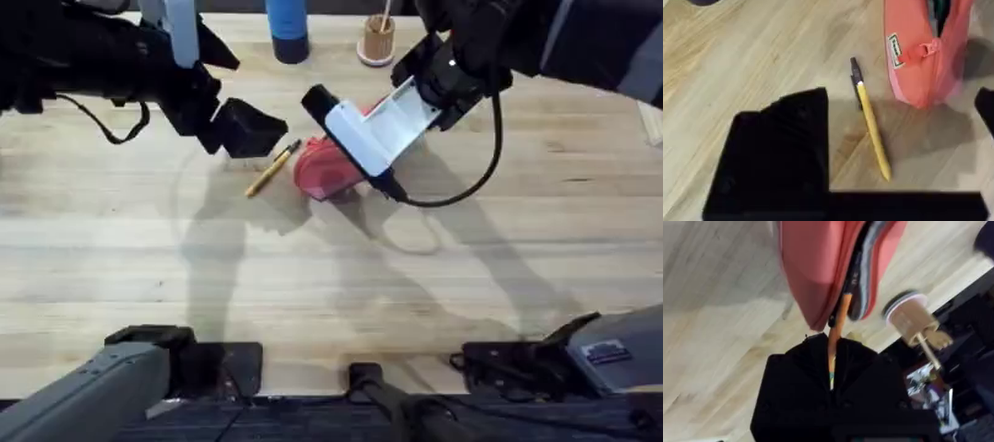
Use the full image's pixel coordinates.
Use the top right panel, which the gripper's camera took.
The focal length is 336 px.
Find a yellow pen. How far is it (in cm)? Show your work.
Pixel: (870, 125)
Edges: (851, 59), (888, 180)
Size in the image = √((888 - 851)² + (180 - 59)²) = 127 px
Physical size ≈ 14.7 cm
Depth = focal length × physical size / size in the image = 336 × 14.7 / 127 = 38.9 cm
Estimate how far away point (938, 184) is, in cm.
37.7
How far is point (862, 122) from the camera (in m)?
0.399
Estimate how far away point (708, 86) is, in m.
0.430
